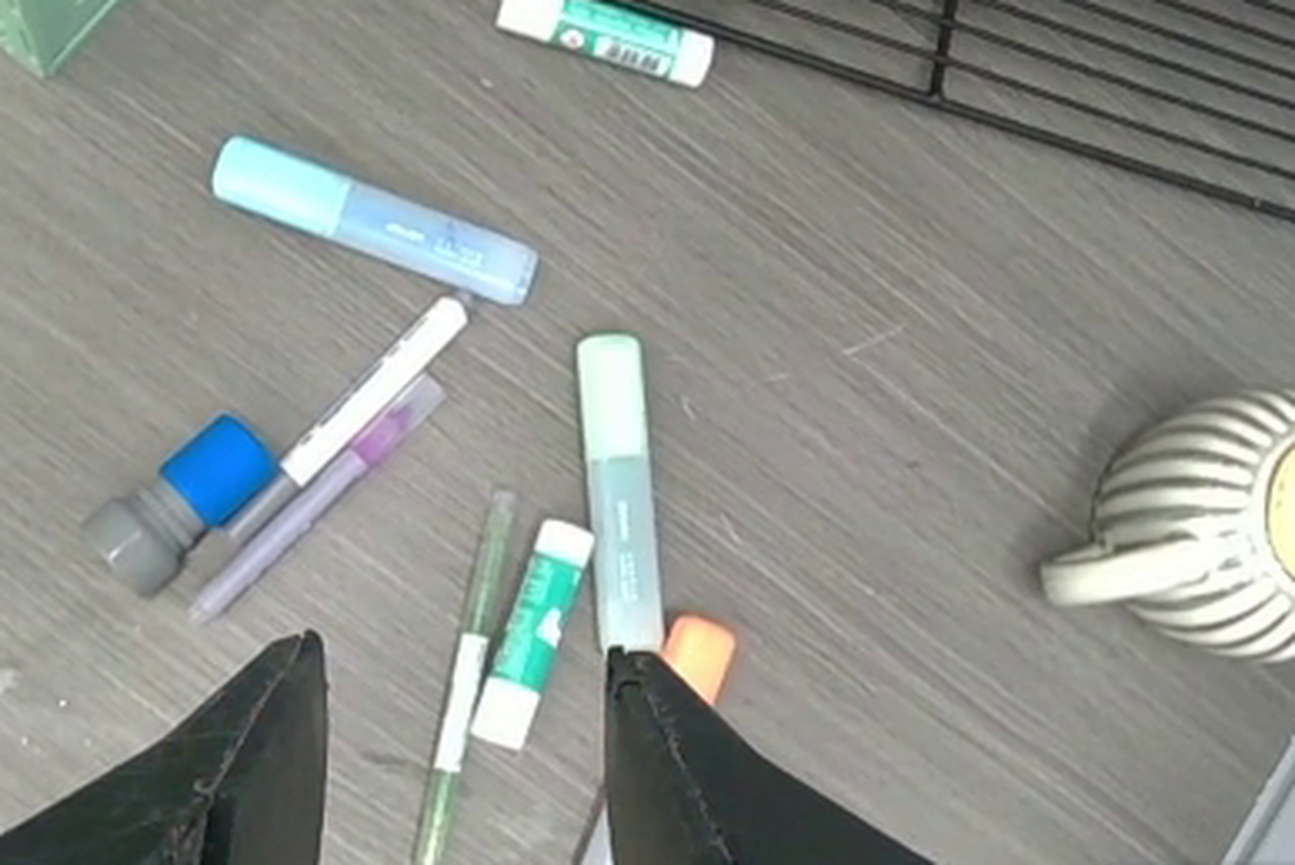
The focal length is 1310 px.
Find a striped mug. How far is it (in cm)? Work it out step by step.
Pixel: (1259, 515)
Opposite edges: (1204, 645), (1279, 392)
Apparent span = √((1279 − 1204)² + (645 − 392)²) = 264 px
Real span ≈ 9.4 cm
Depth = focal length × real span ÷ apparent span = 1310 × 9.4 ÷ 264 = 46.6 cm
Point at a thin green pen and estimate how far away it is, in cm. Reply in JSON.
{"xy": [488, 569], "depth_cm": 46.9}
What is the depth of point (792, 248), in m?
0.505
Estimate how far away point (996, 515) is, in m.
0.510
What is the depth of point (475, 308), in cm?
48.2
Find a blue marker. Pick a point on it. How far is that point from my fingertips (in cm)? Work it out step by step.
Where the fingertips would meet: at (464, 675), depth ≈ 14.9 cm
Blue marker: at (265, 182), depth ≈ 45.6 cm
Ahead = object depth − fingertip depth = 45.6 − 14.9 = 30.7 cm
Right of the fingertips ≈ -7.5 cm
Down from the fingertips ≈ -13.5 cm
Total distance = √(ahead² + right² + down²) = √(30.7² + (-7.5)² + (-13.5)²) = 34.4 cm
